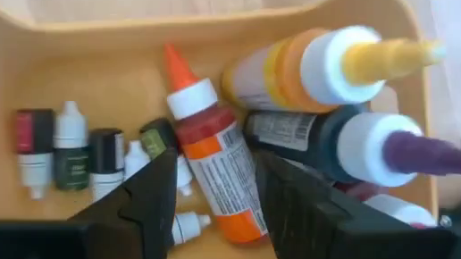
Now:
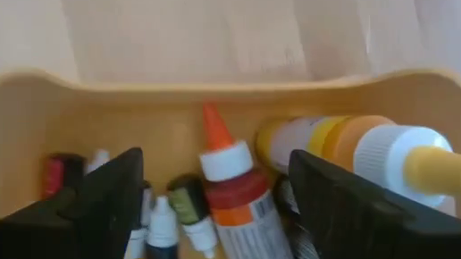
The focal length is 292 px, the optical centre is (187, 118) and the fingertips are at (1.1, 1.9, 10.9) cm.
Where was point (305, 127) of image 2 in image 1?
[260, 56]
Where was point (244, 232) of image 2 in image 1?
[214, 163]
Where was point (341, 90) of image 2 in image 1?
[294, 16]
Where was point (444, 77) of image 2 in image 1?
out of view
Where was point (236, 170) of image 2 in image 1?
[201, 105]
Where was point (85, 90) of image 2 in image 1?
[40, 31]
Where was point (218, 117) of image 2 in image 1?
[179, 55]
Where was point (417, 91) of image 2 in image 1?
[358, 7]
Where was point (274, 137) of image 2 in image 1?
[236, 72]
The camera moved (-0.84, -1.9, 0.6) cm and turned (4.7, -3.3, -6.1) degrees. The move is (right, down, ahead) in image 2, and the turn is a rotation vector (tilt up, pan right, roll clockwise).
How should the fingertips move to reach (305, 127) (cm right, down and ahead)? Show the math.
In image 1: (260, 56)
Lens distortion: small
Corrected for the turn = (260, 56) rotated by (-4.7, 3.3, 6.1) degrees = (282, 89)
Parallax in y = 89 - 127 = -38 px
Pixels from centre = 89 - 118 = -29 px
Depth = (focal length * move down - pixels from centre * move ahead) / parallax = (292 * (-1.9) - (-29) * 0.6) / (-38) = (-554.8 - (-17.4)) / (-38) = -537.4 / (-38) = 14.1 cm
Right of the camera = (x - centre x) * depth / focal length = (305 - 187) * 14.1 / 292 = 5.7 cm
Down from the camera = (y - centre y) * depth / focal length = (127 - 118) * 14.1 / 292 = 0.4 cm
Offset = (right, down, depth) - fingertips = (5.7, 0.4, 14.1) - (1.1, 1.9, 10.9) = (4.6, -1.5, 3.2) cm
Between the fingers? no
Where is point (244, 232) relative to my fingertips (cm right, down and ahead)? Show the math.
In image 1: (214, 163)
Lens distortion: small
Corrected for the turn = (214, 163) rotated by (-4.7, 3.3, 6.1) degrees = (225, 192)
Parallax in y = 192 - 232 = -40 px
Pixels from centre = 192 - 118 = 74 px
Depth = (focal length * move down - pixels from centre * move ahead) / parallax = (292 * (-1.9) - 74 * 0.6) / (-40) = (-554.8 - 44.4) / (-40) = -599.2 / (-40) = 15.0 cm
Right of the camera = (x - centre x) * depth / focal length = (244 - 187) * 15.0 / 292 = 2.9 cm
Down from the camera = (y - centre y) * depth / focal length = (232 - 118) * 15.0 / 292 = 5.9 cm
Offset = (right, down, depth) - fingertips = (2.9, 5.9, 15.0) - (1.1, 1.9, 10.9) = (1.8, 4.0, 4.1) cm
Between the fingers? no
